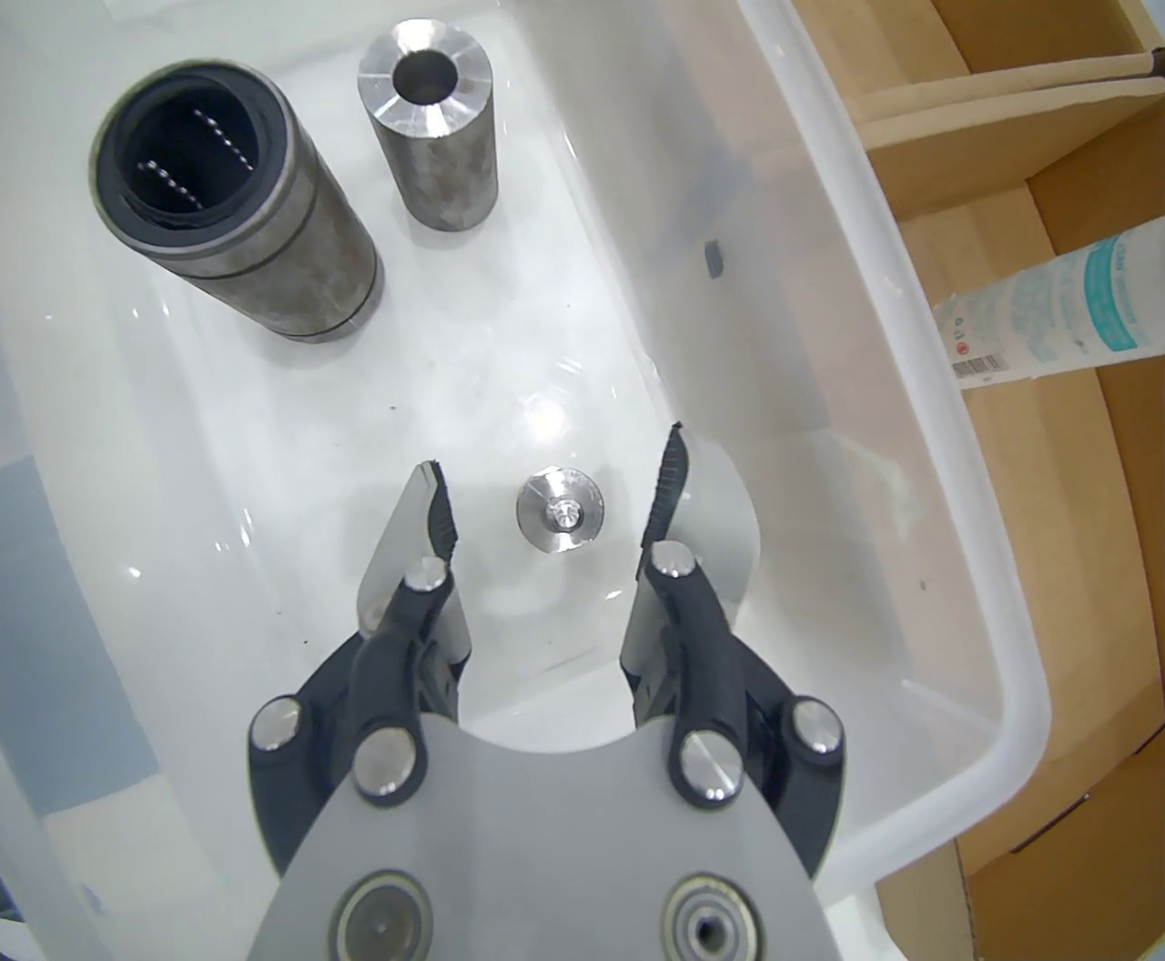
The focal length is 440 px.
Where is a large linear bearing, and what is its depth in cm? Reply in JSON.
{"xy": [238, 195], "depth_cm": 9.6}
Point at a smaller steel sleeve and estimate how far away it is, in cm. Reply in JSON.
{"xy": [441, 136], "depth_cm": 12.0}
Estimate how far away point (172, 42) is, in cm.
13.6
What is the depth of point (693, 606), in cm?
7.9
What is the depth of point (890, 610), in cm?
10.5
